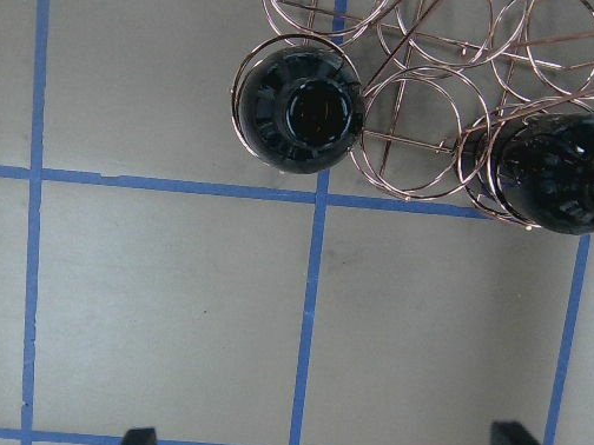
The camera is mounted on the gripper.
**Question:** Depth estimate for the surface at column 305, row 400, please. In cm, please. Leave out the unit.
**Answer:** 49

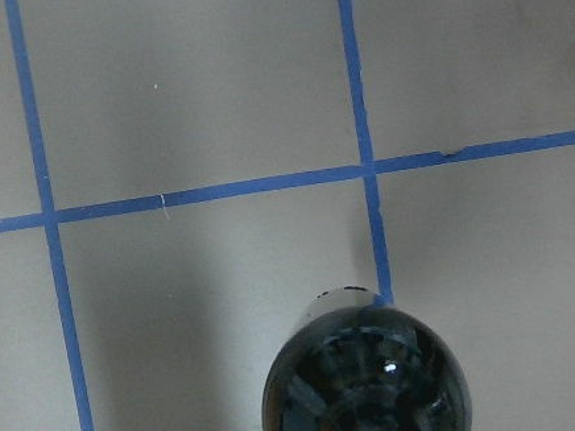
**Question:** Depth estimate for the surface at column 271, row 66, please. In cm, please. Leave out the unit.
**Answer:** 45

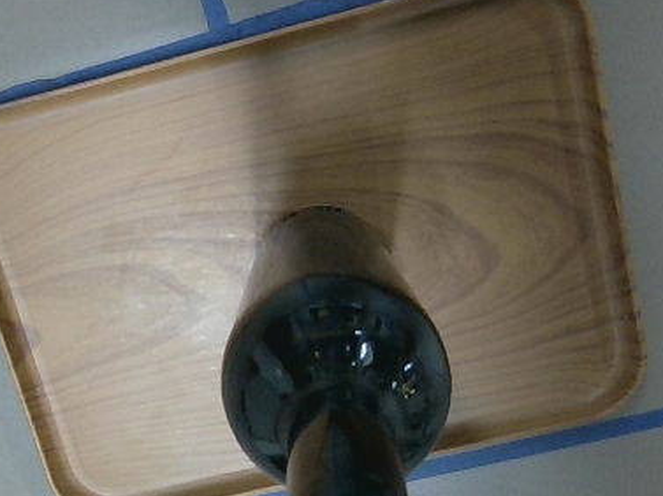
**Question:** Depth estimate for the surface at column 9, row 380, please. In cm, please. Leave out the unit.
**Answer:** 41

